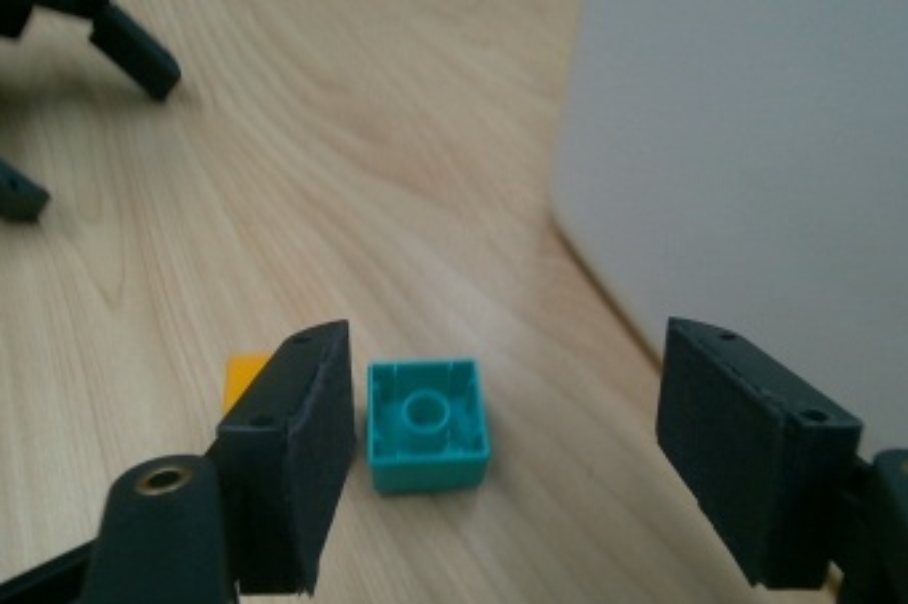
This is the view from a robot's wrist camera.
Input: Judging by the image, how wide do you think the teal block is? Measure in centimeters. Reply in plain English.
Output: It measures about 3.2 cm.
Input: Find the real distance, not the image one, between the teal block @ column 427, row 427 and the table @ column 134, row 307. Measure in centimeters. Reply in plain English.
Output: 11.7 cm
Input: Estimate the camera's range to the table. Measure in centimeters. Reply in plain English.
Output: Looks like 20.3 cm.
